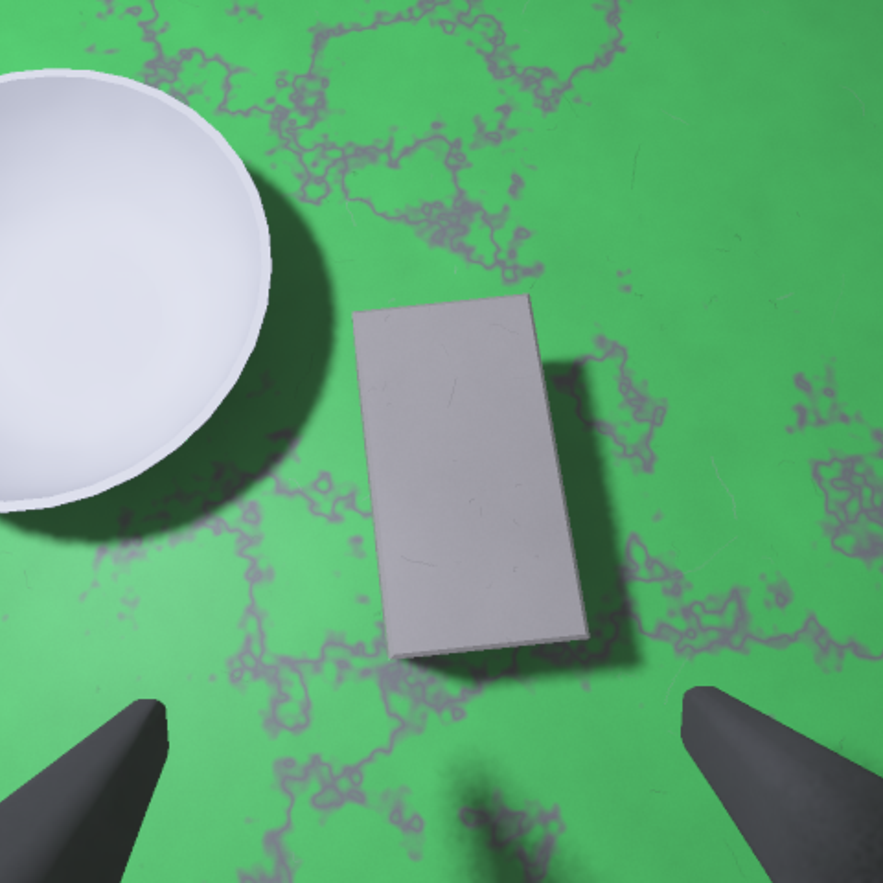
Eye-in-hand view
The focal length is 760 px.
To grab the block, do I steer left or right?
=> Right.
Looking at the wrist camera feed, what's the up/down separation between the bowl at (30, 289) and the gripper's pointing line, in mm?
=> Up by 66 millimeters.
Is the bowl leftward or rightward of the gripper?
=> Left.
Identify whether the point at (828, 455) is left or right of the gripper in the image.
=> Right.
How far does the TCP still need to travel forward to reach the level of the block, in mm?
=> 89 millimeters.
